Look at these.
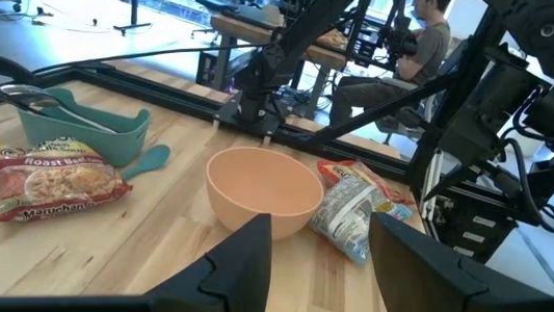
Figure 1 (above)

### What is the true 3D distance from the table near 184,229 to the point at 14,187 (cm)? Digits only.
17.5

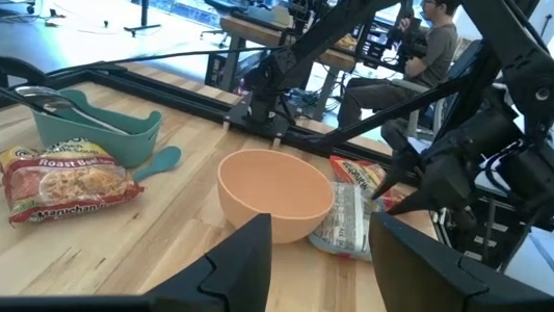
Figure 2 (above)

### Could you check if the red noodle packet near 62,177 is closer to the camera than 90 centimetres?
yes

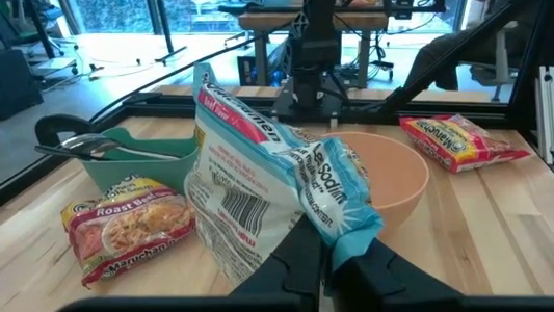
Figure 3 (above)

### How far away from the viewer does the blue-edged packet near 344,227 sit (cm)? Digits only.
8.3

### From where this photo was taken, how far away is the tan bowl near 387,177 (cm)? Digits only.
38.2

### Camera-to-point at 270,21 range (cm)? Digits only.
186.4

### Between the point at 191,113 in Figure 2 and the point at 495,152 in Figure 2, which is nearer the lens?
point at 495,152 in Figure 2

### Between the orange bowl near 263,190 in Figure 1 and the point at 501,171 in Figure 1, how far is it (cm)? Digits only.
31.3

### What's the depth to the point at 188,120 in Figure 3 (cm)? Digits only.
67.2

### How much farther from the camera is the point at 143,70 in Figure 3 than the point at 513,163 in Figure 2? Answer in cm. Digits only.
378.1

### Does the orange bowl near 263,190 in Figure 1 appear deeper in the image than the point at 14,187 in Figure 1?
yes

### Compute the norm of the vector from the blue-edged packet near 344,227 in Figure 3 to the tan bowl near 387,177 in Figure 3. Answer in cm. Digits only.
31.9

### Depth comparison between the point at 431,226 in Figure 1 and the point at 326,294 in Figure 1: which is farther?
point at 431,226 in Figure 1

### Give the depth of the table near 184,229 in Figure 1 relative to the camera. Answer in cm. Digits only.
41.6

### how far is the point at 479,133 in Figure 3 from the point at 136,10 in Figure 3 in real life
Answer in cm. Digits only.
525.0

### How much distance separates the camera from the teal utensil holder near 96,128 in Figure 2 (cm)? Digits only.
45.0

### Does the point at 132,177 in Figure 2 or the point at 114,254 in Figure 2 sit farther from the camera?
point at 132,177 in Figure 2

